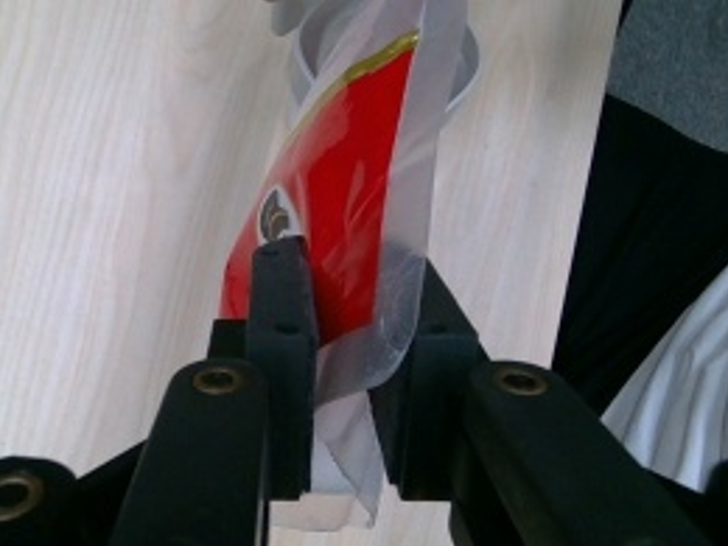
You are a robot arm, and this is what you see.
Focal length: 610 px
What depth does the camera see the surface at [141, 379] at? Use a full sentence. Seen from the camera, the surface at [141, 379] lies at a depth of 0.341 metres.
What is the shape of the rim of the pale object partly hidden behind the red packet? The rim of the pale object appears to be round.
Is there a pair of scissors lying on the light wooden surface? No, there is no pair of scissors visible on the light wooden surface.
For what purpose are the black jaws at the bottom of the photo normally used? The black jaws are normally used for gripping and holding objects.
